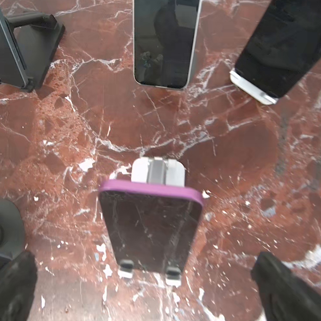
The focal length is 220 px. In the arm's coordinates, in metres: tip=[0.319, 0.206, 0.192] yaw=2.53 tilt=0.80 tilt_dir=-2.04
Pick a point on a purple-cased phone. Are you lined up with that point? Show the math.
Purple-cased phone: pixel (150, 229)
Spot straight below the gripper: (155, 239)
Gap right in the picture ≈ -0.003 m
Gap up in the picture ≈ 0.008 m
Picture right, in the arm's axes = (cos(yaw), sin(yaw)) = (cos(2.53), sin(2.53)) = (-0.819, 0.574)
Picture up, in the arm's axes = (-sin(yaw), cos(yaw)) = (-0.574, -0.819)
Move = gap right × picture right + gap up × picture up = -0.003 × (-0.819, 0.574) + 0.008 × (-0.574, -0.819) = (-0.002, -0.008) m
Goal = tip + move = (0.319, 0.206) + (-0.002, -0.008) = (0.317, 0.198) m
Length of the move = √((-0.002)² + (-0.008)²) = 0.008 m
Lined up (within 0.02 m)? 0.008 < 0.02, so yes
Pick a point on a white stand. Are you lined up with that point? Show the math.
White stand: pixel (157, 170)
Spot straight below the gripper: (155, 239)
Gap right in the picture ≈ -0.001 m
Gap up in the picture ≈ 0.062 m
Picture right, in the arm's axes = (cos(yaw), sin(yaw)) = (cos(2.53), sin(2.53)) = (-0.819, 0.574)
Picture up, in the arm's axes = (-sin(yaw), cos(yaw)) = (-0.574, -0.819)
Move = gap right × picture right + gap up × picture up = -0.001 × (-0.819, 0.574) + 0.062 × (-0.574, -0.819) = (-0.035, -0.051) m
Goal = tip + move = (0.319, 0.206) + (-0.035, -0.051) = (0.284, 0.155) m
Length of the move = √((-0.035)² + (-0.051)²) = 0.062 m
Lined up (within 0.02 m)? 0.062 ≥ 0.02, so no
